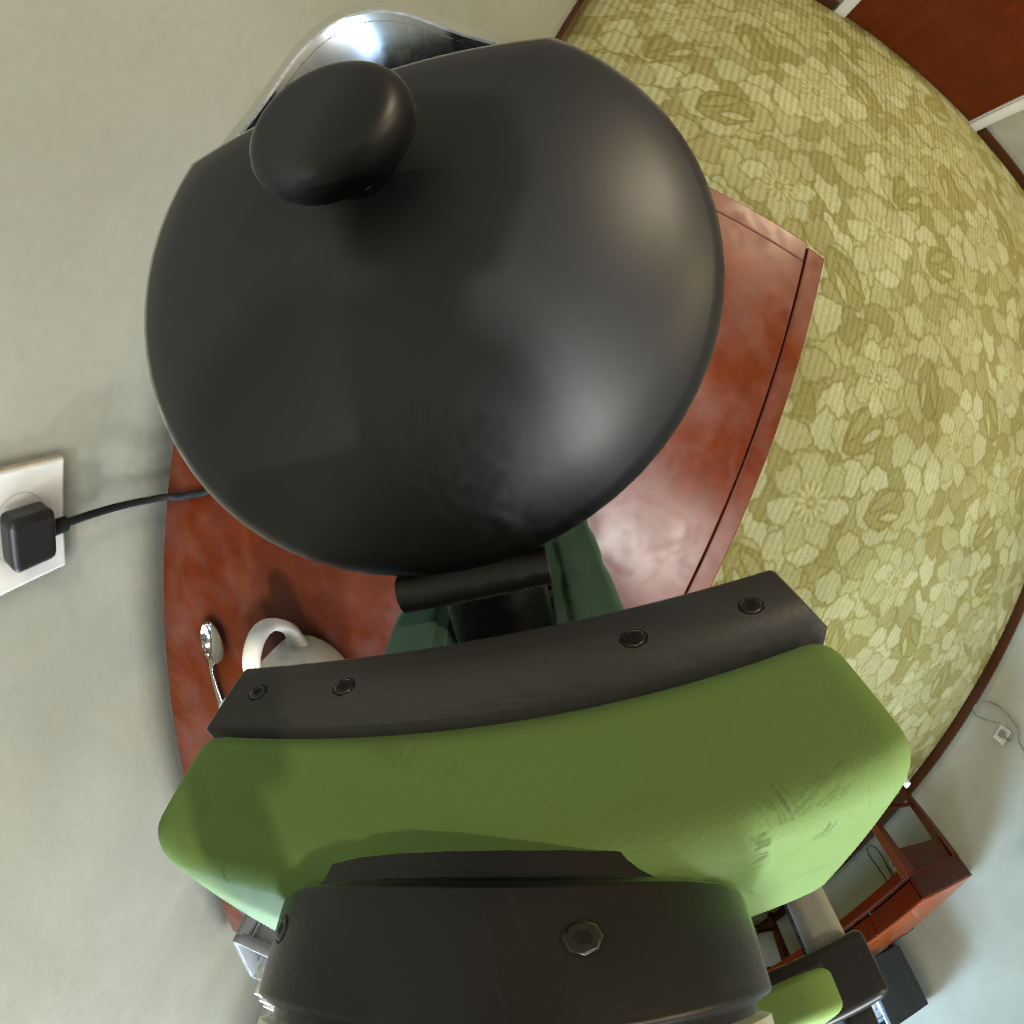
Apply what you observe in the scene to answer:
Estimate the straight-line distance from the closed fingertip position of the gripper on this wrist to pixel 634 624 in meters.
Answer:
0.119

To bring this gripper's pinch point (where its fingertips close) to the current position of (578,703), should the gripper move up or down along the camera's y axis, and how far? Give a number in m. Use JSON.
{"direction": "down", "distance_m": 0.024}

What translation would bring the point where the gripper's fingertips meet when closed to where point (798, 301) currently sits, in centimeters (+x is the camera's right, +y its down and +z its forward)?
(21.4, -16.0, 7.0)

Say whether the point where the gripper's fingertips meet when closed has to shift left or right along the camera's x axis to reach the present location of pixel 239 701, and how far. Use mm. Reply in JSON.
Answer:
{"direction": "left", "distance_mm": 53}

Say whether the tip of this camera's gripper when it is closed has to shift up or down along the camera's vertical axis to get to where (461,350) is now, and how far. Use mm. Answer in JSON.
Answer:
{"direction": "up", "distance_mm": 27}

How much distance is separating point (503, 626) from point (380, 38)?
14.8 centimetres

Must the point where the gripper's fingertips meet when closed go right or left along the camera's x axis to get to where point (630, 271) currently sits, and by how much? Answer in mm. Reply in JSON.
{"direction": "right", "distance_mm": 19}

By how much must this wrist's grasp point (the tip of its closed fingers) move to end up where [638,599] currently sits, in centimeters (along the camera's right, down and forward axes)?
(9.3, 6.1, 12.5)

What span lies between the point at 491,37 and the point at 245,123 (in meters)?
0.057

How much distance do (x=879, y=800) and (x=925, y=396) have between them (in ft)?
5.593

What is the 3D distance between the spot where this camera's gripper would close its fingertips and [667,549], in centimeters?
16.2

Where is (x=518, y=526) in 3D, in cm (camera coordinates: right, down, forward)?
(0.1, 0.2, 7.3)

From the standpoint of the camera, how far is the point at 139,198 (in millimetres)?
164

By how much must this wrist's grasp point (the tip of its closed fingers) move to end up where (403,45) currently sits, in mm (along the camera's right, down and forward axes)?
(-26, -117, -123)

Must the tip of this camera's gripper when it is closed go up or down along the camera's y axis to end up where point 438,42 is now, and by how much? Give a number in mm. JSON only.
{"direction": "up", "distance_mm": 111}

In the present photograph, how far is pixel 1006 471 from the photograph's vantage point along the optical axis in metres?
1.016

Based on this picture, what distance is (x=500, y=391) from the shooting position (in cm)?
6.4

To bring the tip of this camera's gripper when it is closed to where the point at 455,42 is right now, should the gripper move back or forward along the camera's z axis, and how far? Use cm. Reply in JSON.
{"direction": "back", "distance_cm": 12.8}

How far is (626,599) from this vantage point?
31.1 cm

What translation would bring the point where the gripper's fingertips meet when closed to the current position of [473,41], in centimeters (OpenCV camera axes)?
(-0.8, -10.4, -13.0)
